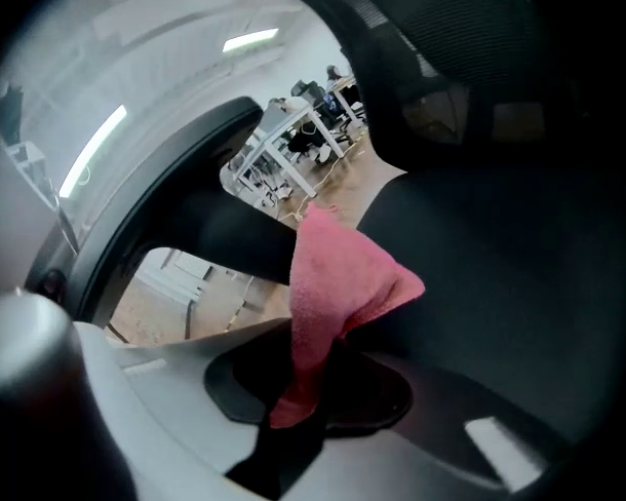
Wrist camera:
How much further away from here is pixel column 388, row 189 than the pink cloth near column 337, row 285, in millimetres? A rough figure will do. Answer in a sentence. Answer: Pixel column 388, row 189 is 99 mm farther back.
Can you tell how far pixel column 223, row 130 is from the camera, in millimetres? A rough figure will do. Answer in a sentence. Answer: The depth is 80 mm.
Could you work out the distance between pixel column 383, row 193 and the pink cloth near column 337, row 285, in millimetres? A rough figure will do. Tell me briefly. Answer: Looks like 164 mm.
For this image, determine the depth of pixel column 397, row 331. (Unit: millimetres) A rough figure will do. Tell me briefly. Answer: 94 mm.
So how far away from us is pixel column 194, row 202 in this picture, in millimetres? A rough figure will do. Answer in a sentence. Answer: Its depth is about 88 mm.
